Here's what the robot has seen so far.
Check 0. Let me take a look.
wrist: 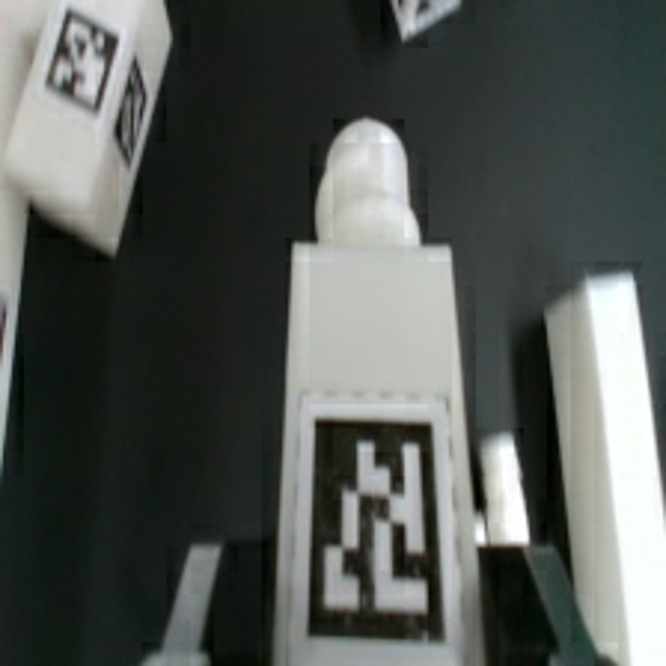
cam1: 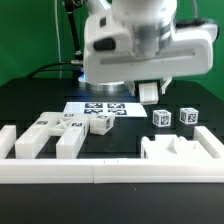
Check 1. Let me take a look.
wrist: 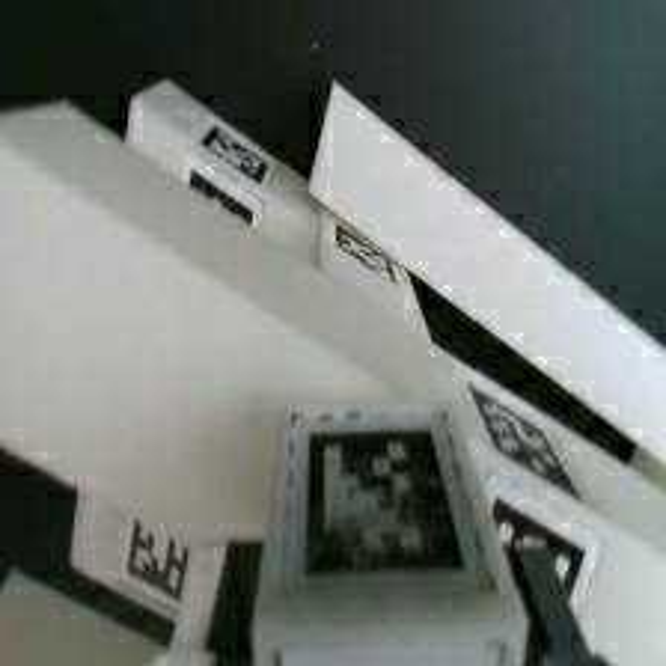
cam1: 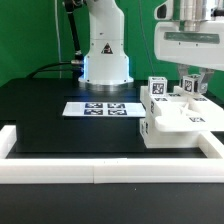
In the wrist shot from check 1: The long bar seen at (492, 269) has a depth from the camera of 155 mm.
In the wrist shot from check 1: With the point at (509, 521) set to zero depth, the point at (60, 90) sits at 78 mm.
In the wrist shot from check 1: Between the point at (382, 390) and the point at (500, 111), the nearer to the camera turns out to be the point at (382, 390).
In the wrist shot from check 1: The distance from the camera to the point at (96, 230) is 82 mm.
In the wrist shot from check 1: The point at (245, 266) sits 94 mm from the camera.
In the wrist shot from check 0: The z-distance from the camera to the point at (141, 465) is 183 mm.
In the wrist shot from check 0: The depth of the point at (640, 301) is 218 mm.
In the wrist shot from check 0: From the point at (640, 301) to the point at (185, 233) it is 205 mm.
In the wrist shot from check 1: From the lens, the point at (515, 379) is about 194 mm away.
